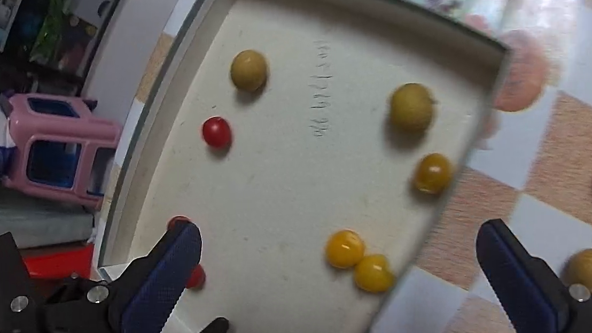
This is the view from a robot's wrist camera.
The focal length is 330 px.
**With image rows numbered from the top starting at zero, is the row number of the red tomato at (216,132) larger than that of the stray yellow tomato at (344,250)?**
No

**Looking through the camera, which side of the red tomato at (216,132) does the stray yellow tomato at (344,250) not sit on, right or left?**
Left

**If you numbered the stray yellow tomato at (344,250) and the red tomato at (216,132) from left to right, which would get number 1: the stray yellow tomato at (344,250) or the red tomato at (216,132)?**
The red tomato

